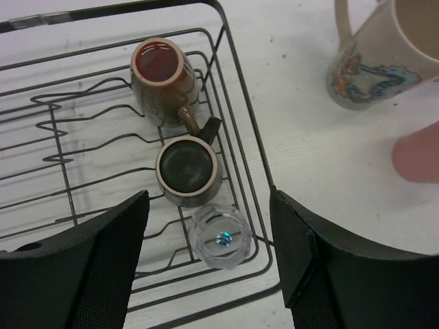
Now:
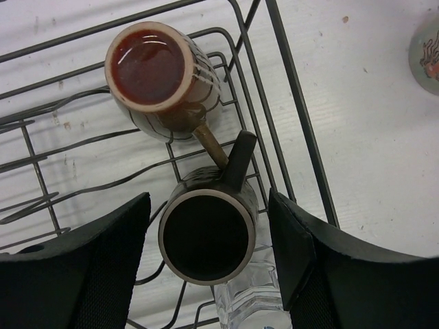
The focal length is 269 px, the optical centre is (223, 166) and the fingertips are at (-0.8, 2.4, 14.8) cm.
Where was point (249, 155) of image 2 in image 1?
[215, 127]
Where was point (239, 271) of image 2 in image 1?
[207, 187]
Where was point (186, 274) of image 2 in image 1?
[174, 186]
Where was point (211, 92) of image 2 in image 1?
[193, 88]
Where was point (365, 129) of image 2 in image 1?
[298, 128]
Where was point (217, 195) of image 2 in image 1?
[195, 140]
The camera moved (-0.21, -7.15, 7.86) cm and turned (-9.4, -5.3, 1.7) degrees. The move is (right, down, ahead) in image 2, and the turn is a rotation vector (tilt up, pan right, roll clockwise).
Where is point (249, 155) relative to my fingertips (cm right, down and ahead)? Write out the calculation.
Match in image 1: (215, 127)
Lens distortion: small
Corrected for the turn = (215, 127) rotated by (9.4, 5.3, -1.7) degrees = (238, 80)
Parallax in y = 80 - 155 = -75 px
Pixels from centre = 80 - 166 = -86 px
Depth = (focal length · move down - pixels from centre · move ahead) / parallax = (269 · (-7.15) - (-86) · 7.86) / (-75) = (-1923.35 - (-675.96)) / (-75) = -1247.39 / (-75) = 16.6 cm
Right of the camera = (x - centre x) · depth / focal length = (249 - 223) · 16.6 / 269 = 1.6 cm
Down from the camera = (y - centre y) · depth / focal length = (155 - 166) · 16.6 / 269 = -0.7 cm
Offset = (right, down, depth) - fingertips = (1.6, -0.7, 16.6) - (-0.8, 2.4, 14.8) = (2.4, -3.1, 1.8) cm
Between the fingers? no
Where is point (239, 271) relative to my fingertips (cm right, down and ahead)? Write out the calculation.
Match in image 1: (207, 187)
Lens distortion: small
Corrected for the turn = (207, 187) rotated by (9.4, 5.3, -1.7) degrees = (232, 143)
Parallax in y = 143 - 271 = -128 px
Pixels from centre = 143 - 166 = -23 px
Depth = (focal length · move down - pixels from centre · move ahead) / parallax = (269 · (-7.15) - (-23) · 7.86) / (-128) = (-1923.35 - (-180.78)) / (-128) = -1742.57 / (-128) = 13.6 cm
Right of the camera = (x - centre x) · depth / focal length = (239 - 223) · 13.6 / 269 = 0.8 cm
Down from the camera = (y - centre y) · depth / focal length = (271 - 166) · 13.6 / 269 = 5.3 cm
Offset = (right, down, depth) - fingertips = (0.8, 5.3, 13.6) - (-0.8, 2.4, 14.8) = (1.6, 2.9, -1.2) cm
Between the fingers? maybe
